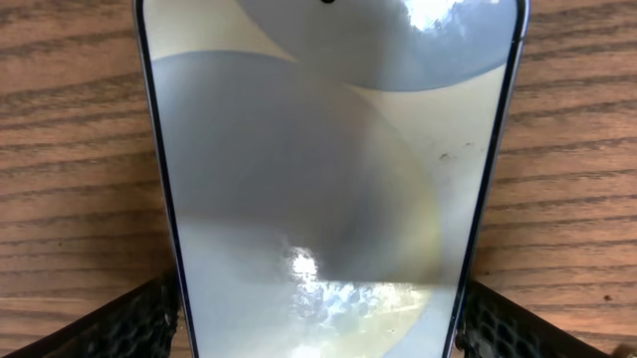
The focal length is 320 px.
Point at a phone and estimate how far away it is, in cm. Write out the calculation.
Location: (328, 100)
Edges: (162, 179), (490, 179)
Apparent size = 490 - 162 = 328 px
True size ≈ 7.6 cm
Depth = focal length * true size / apparent size = 320 * 7.6 / 328 = 7.4 cm
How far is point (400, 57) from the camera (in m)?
0.064
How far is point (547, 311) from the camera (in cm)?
9.7
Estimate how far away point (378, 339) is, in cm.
9.1
